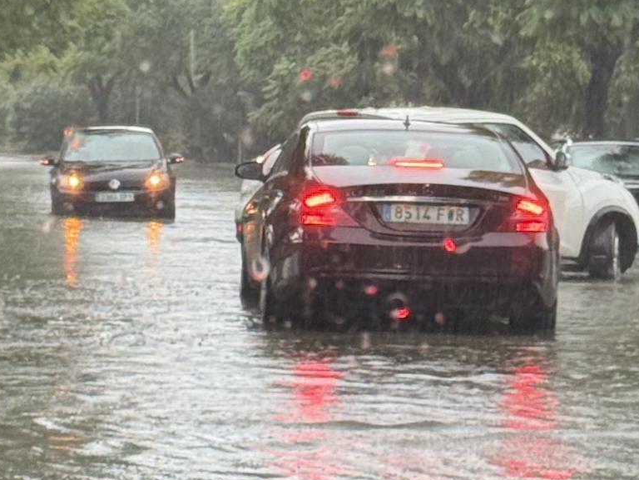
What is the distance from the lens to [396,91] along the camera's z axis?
65.6 metres

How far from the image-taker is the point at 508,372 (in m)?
12.4

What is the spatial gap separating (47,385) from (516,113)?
47312 mm

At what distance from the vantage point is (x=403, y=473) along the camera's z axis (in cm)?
864

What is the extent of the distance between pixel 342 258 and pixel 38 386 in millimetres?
3067

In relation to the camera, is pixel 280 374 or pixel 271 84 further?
pixel 271 84

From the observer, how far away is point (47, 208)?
37099 millimetres

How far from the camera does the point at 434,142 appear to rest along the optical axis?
594 inches

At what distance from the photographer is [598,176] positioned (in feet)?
71.6

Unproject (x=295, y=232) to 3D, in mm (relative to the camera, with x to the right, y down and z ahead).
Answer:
(-149, -45, 14095)

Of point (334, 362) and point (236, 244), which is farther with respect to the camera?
point (236, 244)

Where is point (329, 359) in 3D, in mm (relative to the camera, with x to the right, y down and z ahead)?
(60, 694, 13012)

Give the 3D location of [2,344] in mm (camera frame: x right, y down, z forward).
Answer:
(-1921, 632, 13554)

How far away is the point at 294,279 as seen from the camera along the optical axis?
1413 centimetres

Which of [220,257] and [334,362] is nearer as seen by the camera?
[334,362]

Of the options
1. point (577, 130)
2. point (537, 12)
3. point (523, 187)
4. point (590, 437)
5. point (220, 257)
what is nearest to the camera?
point (590, 437)

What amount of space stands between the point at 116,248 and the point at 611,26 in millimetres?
15397

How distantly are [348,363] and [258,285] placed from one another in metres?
4.86

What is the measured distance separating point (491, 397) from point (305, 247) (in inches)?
118

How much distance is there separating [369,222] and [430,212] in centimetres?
39

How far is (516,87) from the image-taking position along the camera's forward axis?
55.8 m

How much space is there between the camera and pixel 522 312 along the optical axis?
47.4 feet

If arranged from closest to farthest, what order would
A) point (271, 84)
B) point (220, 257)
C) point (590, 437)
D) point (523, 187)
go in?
point (590, 437), point (523, 187), point (220, 257), point (271, 84)
